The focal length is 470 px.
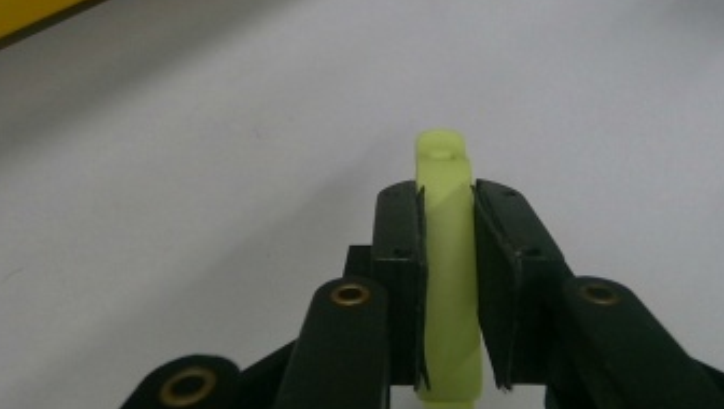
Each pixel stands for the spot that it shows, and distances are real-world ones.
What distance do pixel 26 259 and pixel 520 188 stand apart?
0.521 feet

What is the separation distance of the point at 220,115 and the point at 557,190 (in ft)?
0.410

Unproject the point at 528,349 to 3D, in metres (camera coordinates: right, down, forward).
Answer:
(0.027, 0.024, 0.074)

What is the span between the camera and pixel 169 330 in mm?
137

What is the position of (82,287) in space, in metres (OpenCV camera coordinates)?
(-0.082, 0.024, 0.143)

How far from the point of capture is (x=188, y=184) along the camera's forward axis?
0.160m

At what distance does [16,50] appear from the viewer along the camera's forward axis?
18.7cm

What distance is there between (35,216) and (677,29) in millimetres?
268

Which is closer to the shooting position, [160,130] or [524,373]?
[524,373]

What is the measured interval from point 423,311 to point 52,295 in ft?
0.389

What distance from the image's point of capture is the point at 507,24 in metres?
0.202

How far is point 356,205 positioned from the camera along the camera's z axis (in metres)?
0.158

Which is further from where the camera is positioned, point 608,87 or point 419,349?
point 608,87

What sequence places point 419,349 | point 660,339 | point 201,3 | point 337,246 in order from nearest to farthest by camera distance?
point 660,339 → point 419,349 → point 337,246 → point 201,3

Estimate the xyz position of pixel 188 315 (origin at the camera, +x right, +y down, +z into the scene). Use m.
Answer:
(-0.050, 0.032, 0.140)

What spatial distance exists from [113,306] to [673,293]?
0.173 metres

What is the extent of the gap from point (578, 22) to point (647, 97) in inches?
1.90

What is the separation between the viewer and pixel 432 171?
93mm

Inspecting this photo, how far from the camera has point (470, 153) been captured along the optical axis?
168 mm

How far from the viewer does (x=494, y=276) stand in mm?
80

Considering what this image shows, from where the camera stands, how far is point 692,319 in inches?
5.52

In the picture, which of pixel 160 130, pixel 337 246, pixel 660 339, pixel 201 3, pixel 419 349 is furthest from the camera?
pixel 201 3

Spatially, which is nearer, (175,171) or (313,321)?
(313,321)
